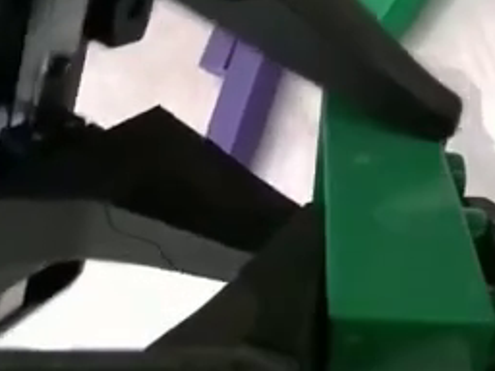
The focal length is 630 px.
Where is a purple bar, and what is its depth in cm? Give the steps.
Pixel: (252, 74)
Opposite edges: (220, 96), (270, 112)
Apparent size = √((270 - 220)² + (112 - 96)²) = 52 px
Physical size ≈ 2.8 cm
Depth = focal length × physical size / apparent size = 630 × 2.8 / 52 = 33.9 cm
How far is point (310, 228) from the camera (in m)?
0.092
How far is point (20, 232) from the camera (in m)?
0.124
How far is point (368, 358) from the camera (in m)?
0.075
